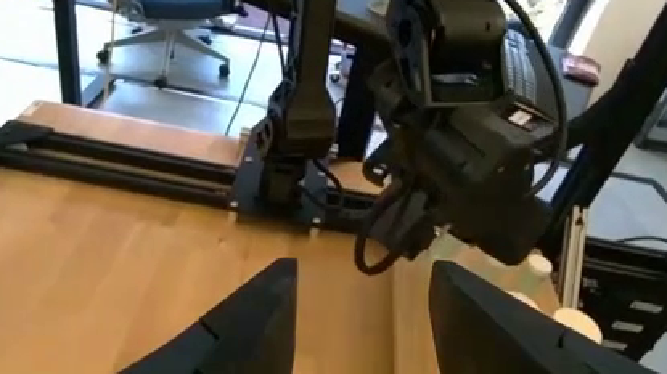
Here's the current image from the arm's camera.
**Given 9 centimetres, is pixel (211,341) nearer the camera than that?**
Yes.

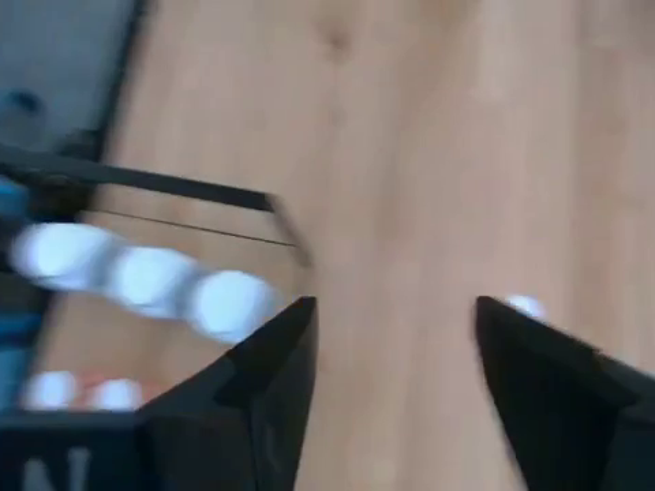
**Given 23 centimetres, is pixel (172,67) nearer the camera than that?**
No.

